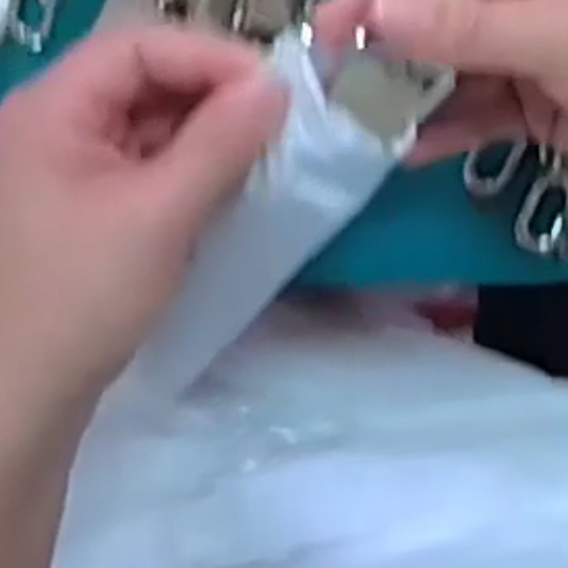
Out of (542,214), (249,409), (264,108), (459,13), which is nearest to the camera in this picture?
(459,13)

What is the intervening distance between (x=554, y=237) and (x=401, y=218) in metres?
0.06

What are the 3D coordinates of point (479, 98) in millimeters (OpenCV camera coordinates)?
(57, -54, 357)

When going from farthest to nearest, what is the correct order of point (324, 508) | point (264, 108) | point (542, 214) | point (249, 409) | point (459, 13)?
point (249, 409), point (324, 508), point (542, 214), point (264, 108), point (459, 13)

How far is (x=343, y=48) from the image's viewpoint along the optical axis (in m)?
0.32

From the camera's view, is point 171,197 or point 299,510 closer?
point 171,197

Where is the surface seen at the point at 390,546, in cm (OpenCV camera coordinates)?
(3.9, 9.4, 45.6)

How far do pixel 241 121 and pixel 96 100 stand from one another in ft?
0.13

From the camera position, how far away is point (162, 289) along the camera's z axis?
33.5cm

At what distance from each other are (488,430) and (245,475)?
97 mm

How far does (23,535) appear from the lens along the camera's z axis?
0.37 meters

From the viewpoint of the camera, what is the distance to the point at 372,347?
1.824ft

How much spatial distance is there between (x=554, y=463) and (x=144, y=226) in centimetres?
22.0

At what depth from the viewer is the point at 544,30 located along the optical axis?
1.008 feet

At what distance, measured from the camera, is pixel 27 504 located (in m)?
0.36

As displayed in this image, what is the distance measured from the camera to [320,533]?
468mm

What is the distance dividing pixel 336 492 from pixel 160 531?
7.8 centimetres

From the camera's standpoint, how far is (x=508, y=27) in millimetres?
308

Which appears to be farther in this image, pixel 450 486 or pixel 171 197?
pixel 450 486

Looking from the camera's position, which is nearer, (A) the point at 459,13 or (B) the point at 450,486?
(A) the point at 459,13

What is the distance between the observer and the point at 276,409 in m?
0.53

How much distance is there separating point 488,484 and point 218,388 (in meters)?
0.14

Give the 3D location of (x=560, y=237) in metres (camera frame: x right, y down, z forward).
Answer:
(0.095, -0.016, 0.424)
